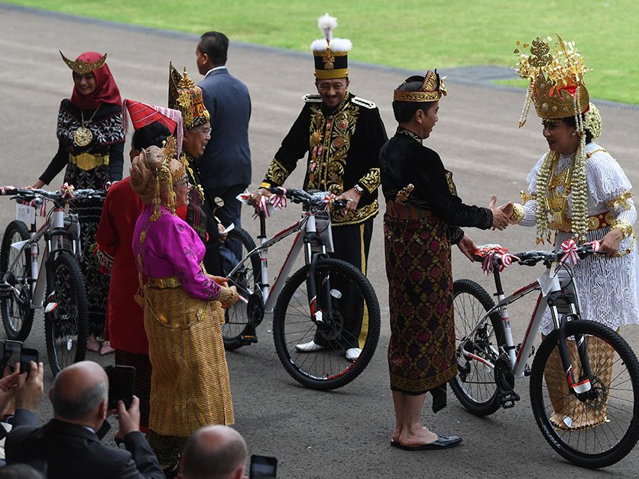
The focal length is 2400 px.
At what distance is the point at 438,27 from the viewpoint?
48175mm

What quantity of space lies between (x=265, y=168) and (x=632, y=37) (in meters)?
20.8

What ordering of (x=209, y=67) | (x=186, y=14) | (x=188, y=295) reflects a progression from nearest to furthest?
(x=188, y=295)
(x=209, y=67)
(x=186, y=14)

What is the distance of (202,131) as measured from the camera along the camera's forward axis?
43.6 ft

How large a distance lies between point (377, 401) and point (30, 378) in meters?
5.54

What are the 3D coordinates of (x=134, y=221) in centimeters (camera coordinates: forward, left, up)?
(1218, 94, 9)

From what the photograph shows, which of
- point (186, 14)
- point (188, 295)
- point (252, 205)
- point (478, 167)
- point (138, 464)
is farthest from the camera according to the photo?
point (186, 14)

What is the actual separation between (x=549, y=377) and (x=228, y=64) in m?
26.6

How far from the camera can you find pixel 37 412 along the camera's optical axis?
1388cm

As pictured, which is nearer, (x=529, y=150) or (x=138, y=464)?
(x=138, y=464)

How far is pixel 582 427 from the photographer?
12.9m

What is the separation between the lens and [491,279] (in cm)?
1946

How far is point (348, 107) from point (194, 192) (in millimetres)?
3257

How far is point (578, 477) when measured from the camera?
40.0ft

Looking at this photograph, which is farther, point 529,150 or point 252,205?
point 529,150

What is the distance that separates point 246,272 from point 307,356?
0.93 metres

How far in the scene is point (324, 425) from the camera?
13.7 meters

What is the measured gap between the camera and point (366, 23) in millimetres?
49433

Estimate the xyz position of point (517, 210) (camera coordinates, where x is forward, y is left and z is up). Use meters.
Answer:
(13.34, -1.10, 0.16)

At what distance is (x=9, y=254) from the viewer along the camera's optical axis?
55.9 ft

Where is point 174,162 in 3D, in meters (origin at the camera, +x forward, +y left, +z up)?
(11.39, 0.69, 0.37)

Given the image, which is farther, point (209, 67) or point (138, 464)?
point (209, 67)

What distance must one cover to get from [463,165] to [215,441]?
19313 mm
